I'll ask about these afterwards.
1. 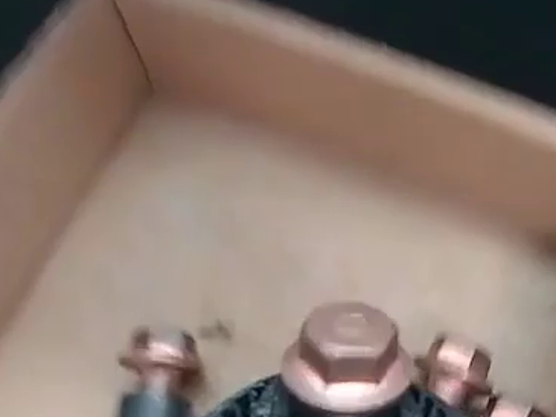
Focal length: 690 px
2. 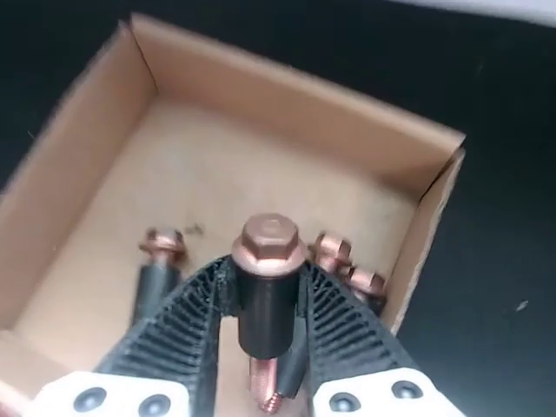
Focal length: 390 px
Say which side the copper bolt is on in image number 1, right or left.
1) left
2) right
1) left
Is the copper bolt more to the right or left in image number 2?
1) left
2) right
1) left
